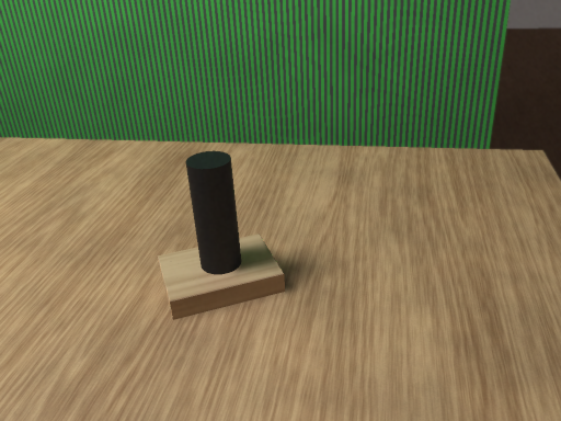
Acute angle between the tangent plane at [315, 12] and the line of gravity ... 0°
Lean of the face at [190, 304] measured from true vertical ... 0°
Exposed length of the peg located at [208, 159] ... 65 millimeters
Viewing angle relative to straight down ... 61°
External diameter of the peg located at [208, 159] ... 24 millimeters
